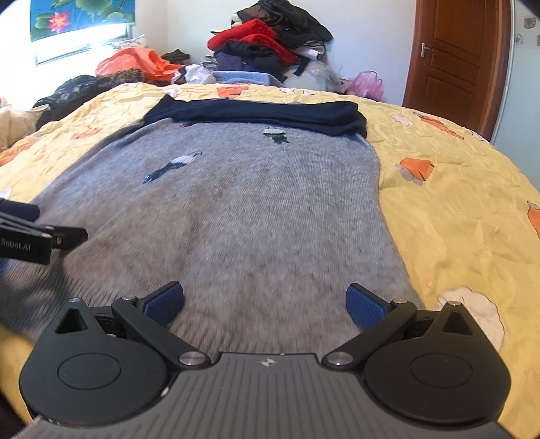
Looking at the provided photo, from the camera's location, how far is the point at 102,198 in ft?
0.719

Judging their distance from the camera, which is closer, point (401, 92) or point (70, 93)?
point (70, 93)

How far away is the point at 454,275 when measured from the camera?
153mm

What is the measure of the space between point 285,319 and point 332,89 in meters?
2.042

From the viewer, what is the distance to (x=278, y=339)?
122 mm

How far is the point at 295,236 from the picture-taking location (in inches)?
7.24

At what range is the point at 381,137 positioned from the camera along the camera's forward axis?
0.383 meters

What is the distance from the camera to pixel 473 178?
0.289 m

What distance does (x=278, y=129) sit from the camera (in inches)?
14.57

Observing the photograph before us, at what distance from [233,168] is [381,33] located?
2358mm

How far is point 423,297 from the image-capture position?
140 millimetres

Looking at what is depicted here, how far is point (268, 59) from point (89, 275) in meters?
1.809

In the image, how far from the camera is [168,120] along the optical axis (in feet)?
1.266

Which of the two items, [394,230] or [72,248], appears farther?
[394,230]

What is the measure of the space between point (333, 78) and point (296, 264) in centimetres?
201.6

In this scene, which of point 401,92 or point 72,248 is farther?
point 401,92

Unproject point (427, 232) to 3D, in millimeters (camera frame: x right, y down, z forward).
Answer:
(143, 6, 190)

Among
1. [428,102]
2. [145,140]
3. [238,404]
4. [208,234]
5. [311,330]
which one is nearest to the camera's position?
[238,404]

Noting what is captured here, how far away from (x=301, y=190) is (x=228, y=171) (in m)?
0.081

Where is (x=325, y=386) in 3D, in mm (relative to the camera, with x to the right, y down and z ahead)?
(13, 36, 46)

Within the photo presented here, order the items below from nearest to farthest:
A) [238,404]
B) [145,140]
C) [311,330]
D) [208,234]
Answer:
[238,404] → [311,330] → [208,234] → [145,140]

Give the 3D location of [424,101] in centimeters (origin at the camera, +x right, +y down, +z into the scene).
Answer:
(145.0, -113.6, 175.0)

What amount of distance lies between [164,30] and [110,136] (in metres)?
2.997
